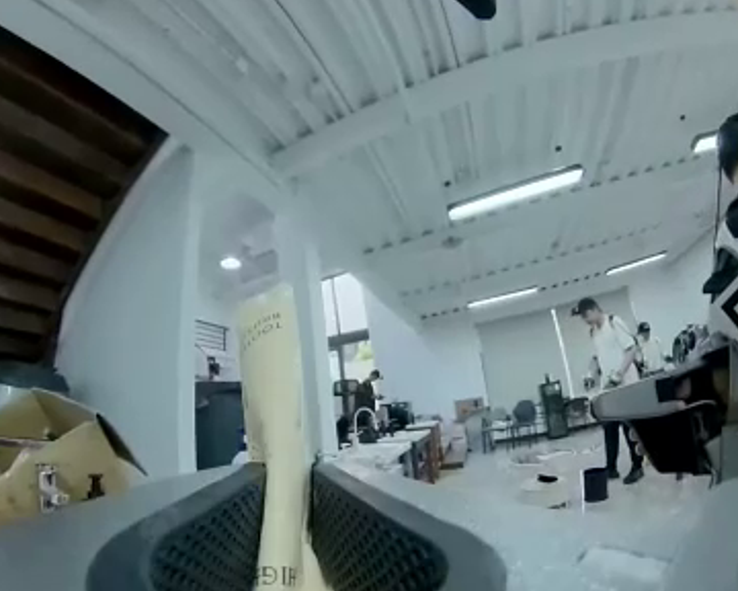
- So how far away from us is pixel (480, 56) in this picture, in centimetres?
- 172.4 cm
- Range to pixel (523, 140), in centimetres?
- 247.8 cm
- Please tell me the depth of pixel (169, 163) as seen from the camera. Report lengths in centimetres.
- 168.4 cm
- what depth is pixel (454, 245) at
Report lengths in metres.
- 3.164 m
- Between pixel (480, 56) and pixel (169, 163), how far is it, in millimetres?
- 2120 mm
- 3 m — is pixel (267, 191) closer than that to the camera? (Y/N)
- Y
